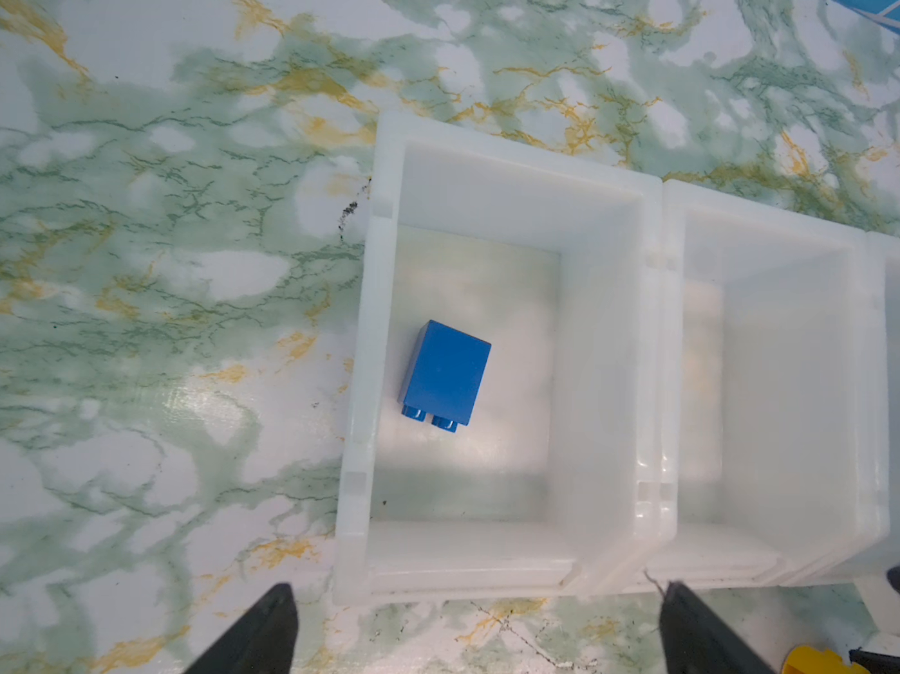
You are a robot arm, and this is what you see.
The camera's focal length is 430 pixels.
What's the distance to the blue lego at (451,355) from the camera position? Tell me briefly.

Along the camera's viewing axis, the blue lego at (451,355) is 20.1 centimeters out.

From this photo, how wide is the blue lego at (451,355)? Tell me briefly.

For the blue lego at (451,355), the width is 3.4 centimeters.

